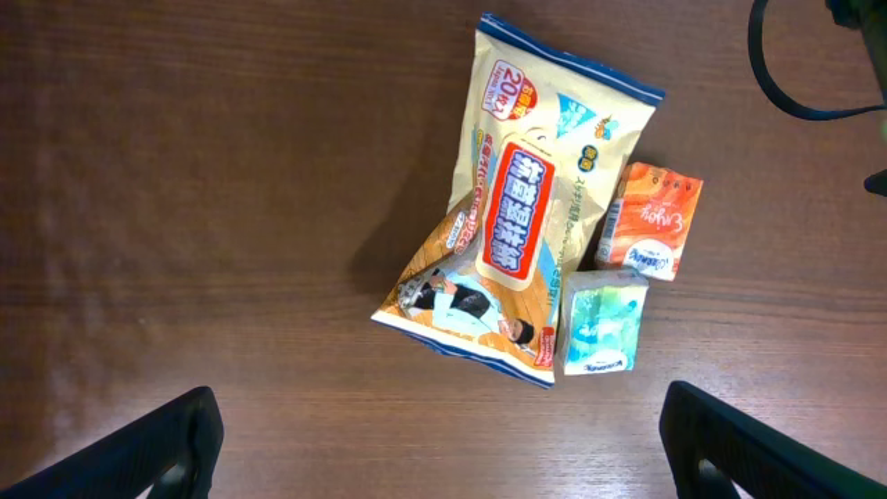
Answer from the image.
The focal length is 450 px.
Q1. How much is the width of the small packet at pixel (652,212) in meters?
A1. To fit around the small packet at pixel (652,212), the fingers should spread 0.06 m.

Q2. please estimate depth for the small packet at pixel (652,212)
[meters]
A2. Along the camera's viewing axis, the small packet at pixel (652,212) is 0.31 m out.

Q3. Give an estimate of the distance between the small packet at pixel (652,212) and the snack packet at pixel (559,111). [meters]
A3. The distance of the small packet at pixel (652,212) from the snack packet at pixel (559,111) is about 0.10 m.

